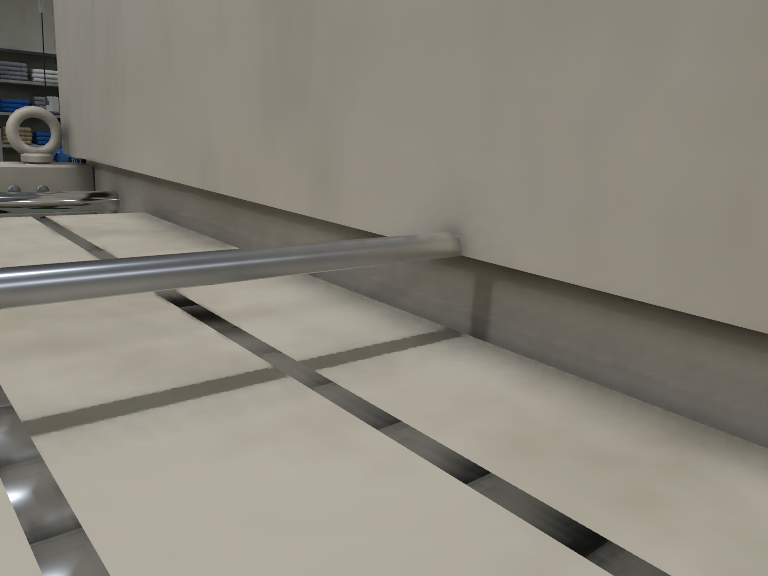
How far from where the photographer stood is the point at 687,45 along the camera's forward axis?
0.203 m

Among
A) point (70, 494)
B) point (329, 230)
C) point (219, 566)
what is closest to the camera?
point (219, 566)

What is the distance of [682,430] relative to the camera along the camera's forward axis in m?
0.216

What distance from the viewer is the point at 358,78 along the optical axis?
0.332 metres

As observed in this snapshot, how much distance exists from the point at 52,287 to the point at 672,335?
0.217 metres

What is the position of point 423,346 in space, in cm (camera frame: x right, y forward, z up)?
(1.8, 28.5, -2.6)

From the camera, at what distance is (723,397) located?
232 mm

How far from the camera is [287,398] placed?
222 mm

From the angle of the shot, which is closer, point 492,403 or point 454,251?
point 492,403

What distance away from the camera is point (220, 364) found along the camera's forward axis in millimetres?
249

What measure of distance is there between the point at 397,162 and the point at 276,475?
18.7 cm

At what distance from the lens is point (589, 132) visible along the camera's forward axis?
0.233 metres

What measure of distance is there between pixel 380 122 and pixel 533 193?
10.3cm

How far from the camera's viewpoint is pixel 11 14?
8190mm

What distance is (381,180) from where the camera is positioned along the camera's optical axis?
327 mm

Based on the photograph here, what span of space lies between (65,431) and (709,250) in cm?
21.0

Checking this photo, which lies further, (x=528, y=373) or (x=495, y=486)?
(x=528, y=373)

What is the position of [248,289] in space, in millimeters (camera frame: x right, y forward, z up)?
(-78, 362, -1)

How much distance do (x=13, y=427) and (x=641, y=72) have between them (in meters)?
0.267

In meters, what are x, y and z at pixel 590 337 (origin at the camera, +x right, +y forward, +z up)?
(0.089, 0.271, -0.021)

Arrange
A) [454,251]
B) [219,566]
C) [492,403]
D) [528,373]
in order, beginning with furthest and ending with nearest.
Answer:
[454,251] → [528,373] → [492,403] → [219,566]

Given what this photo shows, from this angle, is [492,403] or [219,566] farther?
[492,403]

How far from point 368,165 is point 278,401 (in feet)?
0.518
